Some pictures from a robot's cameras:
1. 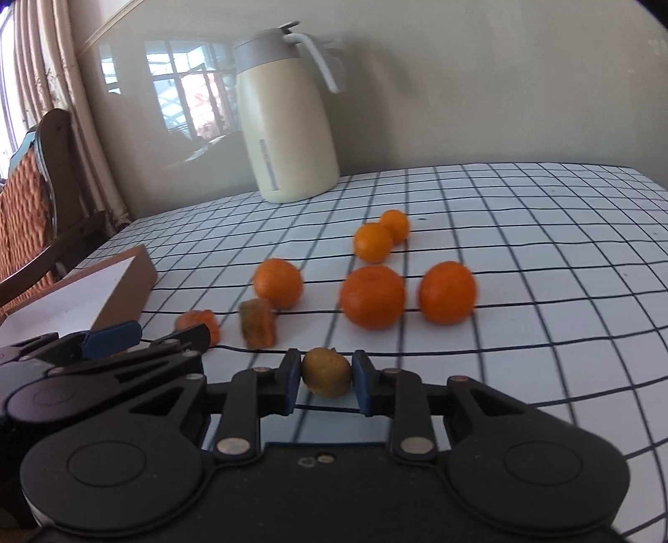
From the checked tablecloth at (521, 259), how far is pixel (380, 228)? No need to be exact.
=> about 124 millimetres
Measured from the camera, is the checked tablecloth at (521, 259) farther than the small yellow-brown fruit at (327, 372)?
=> yes
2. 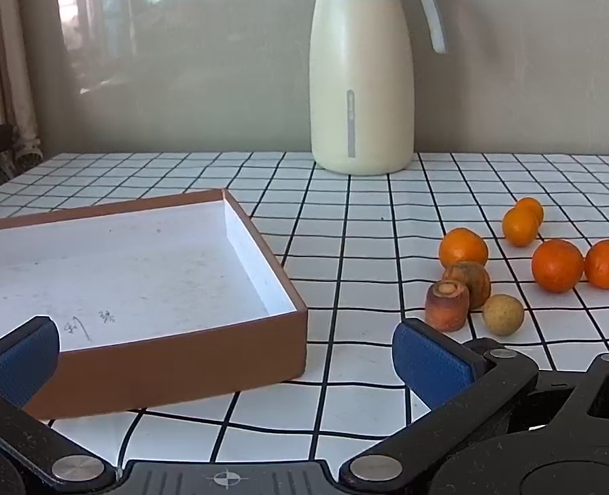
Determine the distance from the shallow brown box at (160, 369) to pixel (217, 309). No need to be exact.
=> about 104 millimetres
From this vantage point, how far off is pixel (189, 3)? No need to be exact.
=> about 685 millimetres
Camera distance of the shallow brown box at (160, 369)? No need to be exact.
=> about 254 millimetres
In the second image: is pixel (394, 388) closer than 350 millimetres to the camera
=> yes
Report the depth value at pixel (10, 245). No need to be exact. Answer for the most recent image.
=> about 396 millimetres
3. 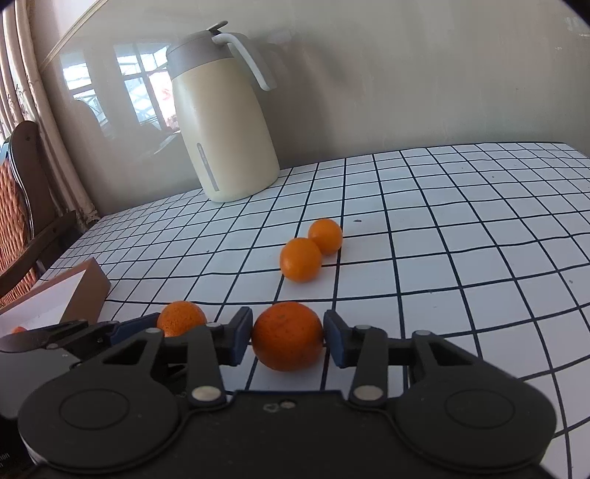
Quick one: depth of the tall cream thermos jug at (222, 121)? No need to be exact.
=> about 352 millimetres
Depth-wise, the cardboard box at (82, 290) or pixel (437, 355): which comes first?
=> pixel (437, 355)
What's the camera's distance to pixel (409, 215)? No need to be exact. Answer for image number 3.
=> about 261 millimetres
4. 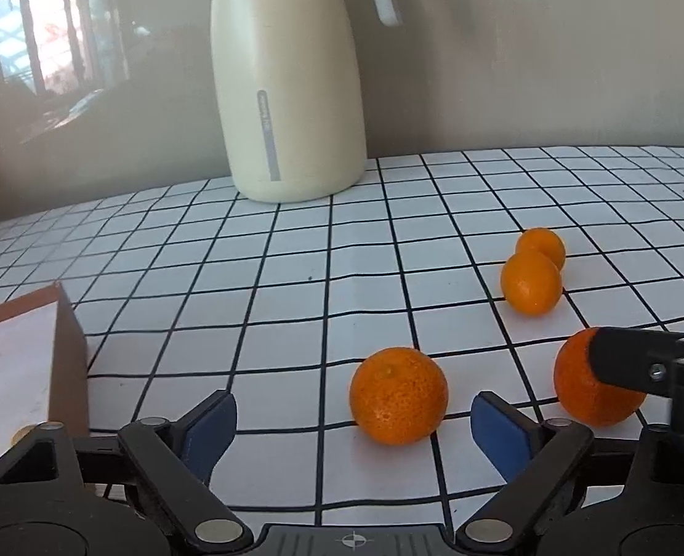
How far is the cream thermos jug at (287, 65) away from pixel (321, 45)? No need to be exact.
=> about 34 millimetres
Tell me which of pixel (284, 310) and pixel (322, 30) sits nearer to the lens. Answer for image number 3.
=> pixel (284, 310)
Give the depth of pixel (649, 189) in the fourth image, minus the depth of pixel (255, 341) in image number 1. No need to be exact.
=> 170 millimetres
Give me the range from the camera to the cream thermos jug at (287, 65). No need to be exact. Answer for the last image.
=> about 348 millimetres
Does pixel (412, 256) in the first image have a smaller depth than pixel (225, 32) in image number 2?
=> yes
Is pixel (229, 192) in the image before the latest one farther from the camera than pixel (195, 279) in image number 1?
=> yes
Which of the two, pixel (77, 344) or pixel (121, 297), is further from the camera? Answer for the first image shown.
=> pixel (121, 297)
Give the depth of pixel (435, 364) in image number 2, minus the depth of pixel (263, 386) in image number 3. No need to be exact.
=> -40 millimetres
